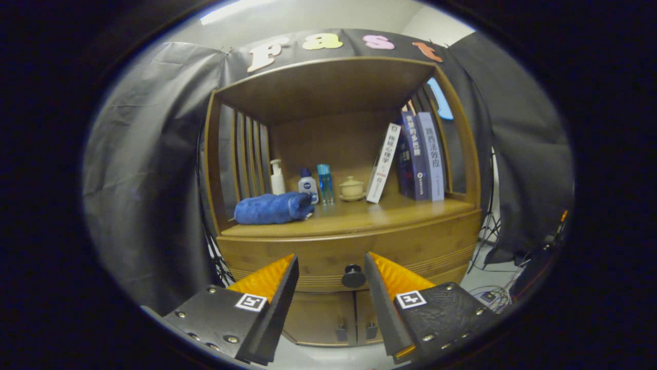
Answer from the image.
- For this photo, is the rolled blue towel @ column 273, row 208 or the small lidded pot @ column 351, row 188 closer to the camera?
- the rolled blue towel
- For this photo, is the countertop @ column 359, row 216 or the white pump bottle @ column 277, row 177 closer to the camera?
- the countertop
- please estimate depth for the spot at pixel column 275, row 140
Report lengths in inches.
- 24.0 in
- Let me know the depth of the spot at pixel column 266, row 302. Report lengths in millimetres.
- 64 mm
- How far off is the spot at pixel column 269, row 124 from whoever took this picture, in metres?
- 0.581 m
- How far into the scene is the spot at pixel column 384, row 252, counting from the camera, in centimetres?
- 25.6 cm
